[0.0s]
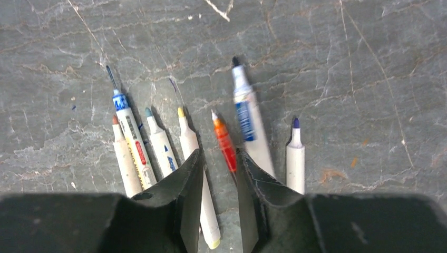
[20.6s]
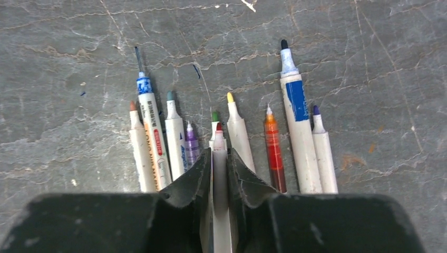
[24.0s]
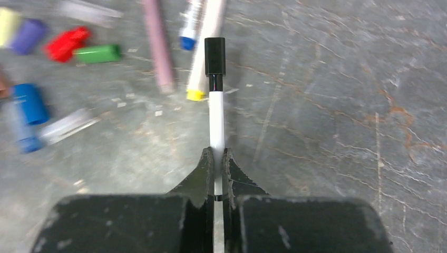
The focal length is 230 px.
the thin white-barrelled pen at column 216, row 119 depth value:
14cm.
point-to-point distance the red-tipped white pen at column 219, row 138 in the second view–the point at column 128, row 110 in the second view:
7cm.
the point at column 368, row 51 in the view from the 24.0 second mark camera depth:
16cm.
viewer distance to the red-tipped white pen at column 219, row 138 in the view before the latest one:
15cm.
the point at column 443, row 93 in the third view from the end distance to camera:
15cm.
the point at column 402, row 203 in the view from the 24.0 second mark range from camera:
16cm.
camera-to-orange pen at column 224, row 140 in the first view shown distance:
17cm.
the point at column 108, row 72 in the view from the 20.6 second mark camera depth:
17cm.
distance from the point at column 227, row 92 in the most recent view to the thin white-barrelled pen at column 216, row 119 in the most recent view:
3cm.
